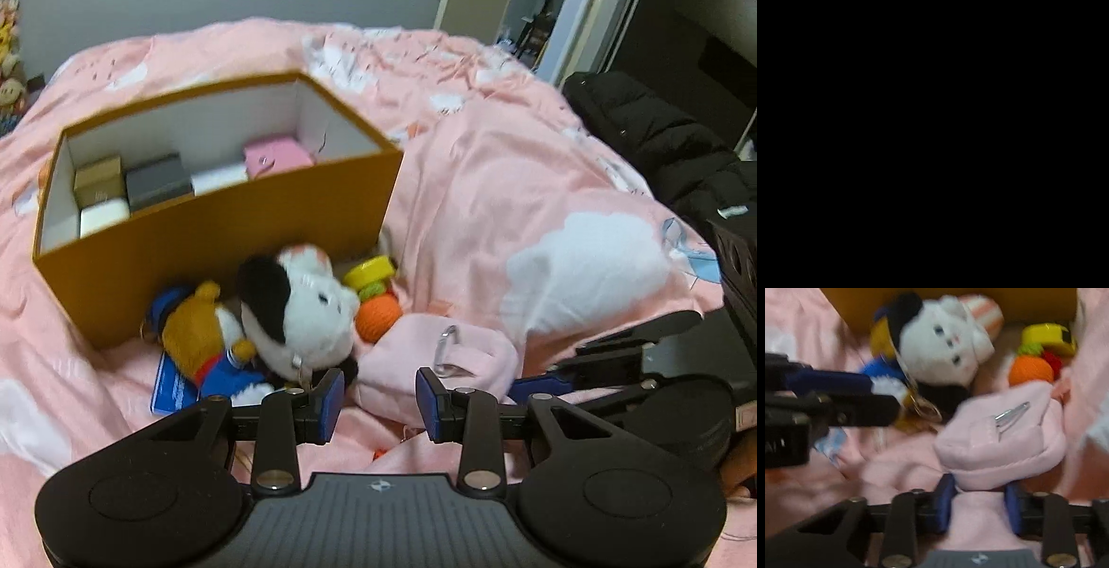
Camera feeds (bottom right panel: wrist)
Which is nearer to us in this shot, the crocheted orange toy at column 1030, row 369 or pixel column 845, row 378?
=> pixel column 845, row 378
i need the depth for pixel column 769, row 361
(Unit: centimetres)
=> 15.1
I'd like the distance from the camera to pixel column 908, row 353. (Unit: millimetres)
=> 227
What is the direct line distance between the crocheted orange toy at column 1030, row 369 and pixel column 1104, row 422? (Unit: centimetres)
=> 11.4
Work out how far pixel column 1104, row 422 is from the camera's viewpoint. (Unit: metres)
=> 0.129
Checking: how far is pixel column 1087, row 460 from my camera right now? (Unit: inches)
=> 5.5
